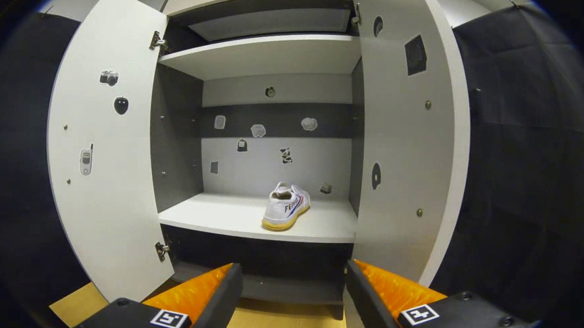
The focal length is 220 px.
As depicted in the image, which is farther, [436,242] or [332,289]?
[332,289]

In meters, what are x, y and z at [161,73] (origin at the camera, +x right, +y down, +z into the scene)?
(-0.327, -0.261, 0.426)

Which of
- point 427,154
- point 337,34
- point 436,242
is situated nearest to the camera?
point 436,242

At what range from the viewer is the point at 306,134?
66.4 cm

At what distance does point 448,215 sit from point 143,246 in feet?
1.77

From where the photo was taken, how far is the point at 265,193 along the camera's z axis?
2.312ft

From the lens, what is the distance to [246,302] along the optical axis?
514mm

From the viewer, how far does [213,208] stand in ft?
1.83

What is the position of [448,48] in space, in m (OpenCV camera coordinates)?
(0.114, -0.096, 0.104)

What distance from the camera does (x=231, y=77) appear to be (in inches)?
26.05

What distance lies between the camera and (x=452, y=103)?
0.11 meters

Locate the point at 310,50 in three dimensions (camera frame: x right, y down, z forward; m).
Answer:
(0.041, -0.291, 0.426)

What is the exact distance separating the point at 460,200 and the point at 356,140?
1.531 ft

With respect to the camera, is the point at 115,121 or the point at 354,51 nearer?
the point at 115,121

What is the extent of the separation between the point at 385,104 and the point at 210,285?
280mm

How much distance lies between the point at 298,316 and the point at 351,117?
689 millimetres

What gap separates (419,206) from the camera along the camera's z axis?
0.527 ft

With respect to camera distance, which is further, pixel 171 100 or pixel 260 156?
pixel 260 156

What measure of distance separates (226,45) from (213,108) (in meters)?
0.34

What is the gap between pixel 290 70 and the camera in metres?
0.59

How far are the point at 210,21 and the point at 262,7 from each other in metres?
0.16

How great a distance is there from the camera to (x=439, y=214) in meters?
0.13

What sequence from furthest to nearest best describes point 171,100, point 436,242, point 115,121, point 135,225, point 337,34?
point 337,34 > point 171,100 > point 135,225 > point 115,121 > point 436,242
